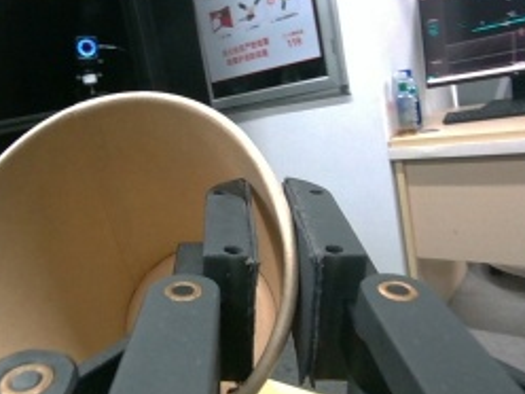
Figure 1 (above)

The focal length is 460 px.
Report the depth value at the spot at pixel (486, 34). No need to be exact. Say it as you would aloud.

Five feet

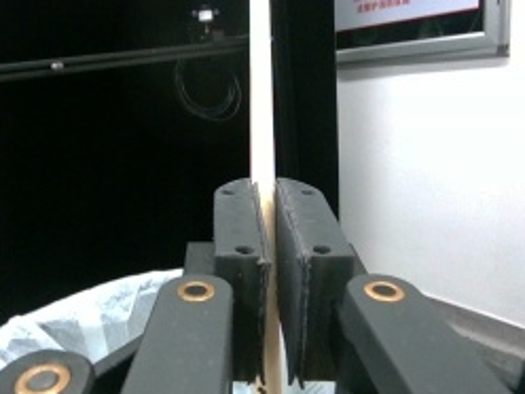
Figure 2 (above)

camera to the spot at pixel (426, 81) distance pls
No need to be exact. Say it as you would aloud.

Five feet

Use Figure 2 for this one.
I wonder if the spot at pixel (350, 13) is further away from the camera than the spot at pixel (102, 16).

Yes

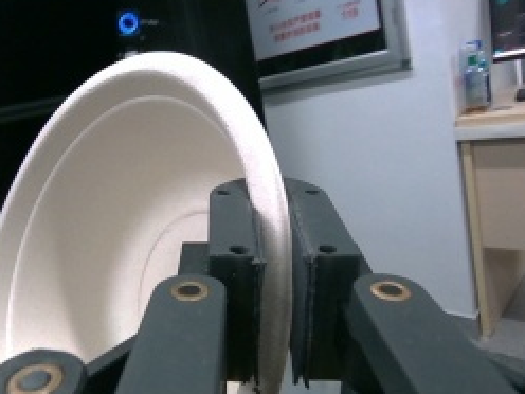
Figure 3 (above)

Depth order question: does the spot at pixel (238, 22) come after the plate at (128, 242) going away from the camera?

Yes

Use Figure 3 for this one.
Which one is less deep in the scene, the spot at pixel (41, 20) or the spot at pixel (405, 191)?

The spot at pixel (41, 20)

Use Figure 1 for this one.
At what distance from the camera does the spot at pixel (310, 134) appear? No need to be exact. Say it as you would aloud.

Five feet

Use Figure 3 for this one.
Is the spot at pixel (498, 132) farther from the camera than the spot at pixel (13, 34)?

Yes

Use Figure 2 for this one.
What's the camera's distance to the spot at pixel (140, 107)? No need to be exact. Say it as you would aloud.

Four feet

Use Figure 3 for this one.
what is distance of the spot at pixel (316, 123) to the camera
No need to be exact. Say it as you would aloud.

Five feet

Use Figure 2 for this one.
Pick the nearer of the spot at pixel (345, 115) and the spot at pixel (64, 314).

The spot at pixel (64, 314)

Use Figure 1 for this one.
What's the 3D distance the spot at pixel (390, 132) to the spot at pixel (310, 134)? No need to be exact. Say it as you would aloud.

One foot

